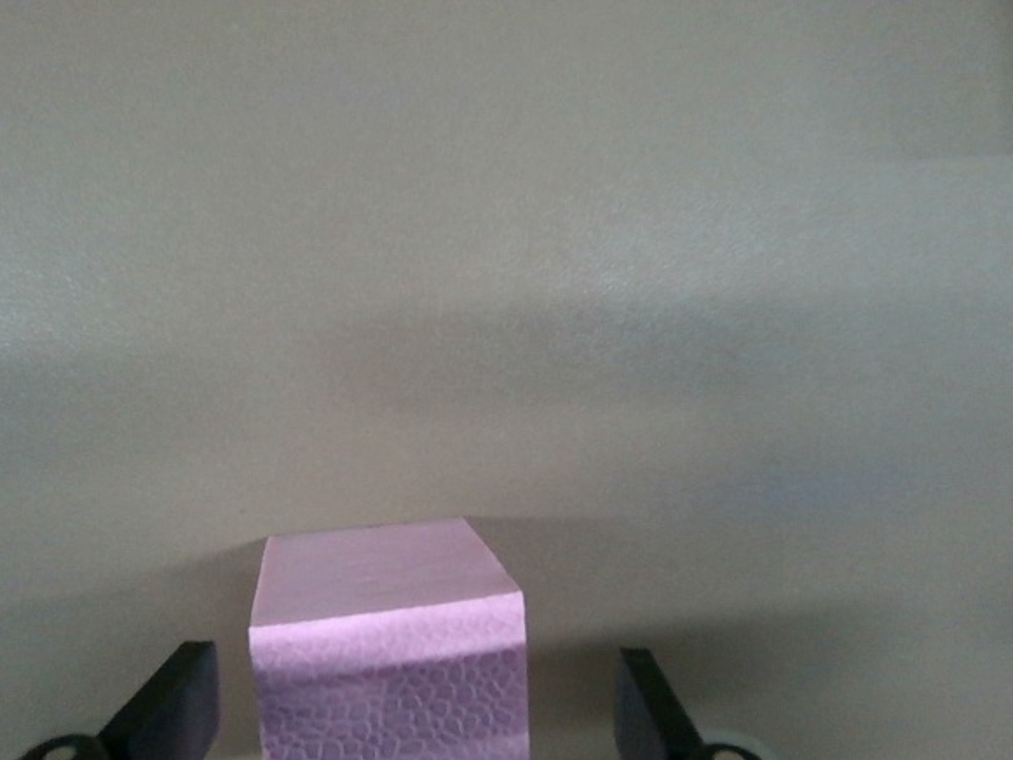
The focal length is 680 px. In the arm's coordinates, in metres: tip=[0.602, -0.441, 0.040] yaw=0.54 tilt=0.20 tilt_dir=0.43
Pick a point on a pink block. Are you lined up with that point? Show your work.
Pink block: pixel (389, 689)
Where the gripper would land: (418, 681)
Gap right in the picture ≈ -0.009 m
Gap up in the picture ≈ 0.012 m
Picture right, in the arm's axes = (cos(yaw), sin(yaw)) = (cos(0.54), sin(0.54)) = (0.858, 0.514)
Picture up, in the arm's axes = (-sin(yaw), cos(yaw)) = (-0.514, 0.858)
Move = gap right × picture right + gap up × picture up = -0.009 × (0.858, 0.514) + 0.012 × (-0.514, 0.858) = (-0.014, 0.006) m
Goal = tip + move = (0.602, -0.441) + (-0.014, 0.006) = (0.588, -0.435) m
Distance to move = √((-0.014)² + 0.006²) = 0.015 m
Lined up (within 0.02 m)? 0.015 < 0.02, so yes
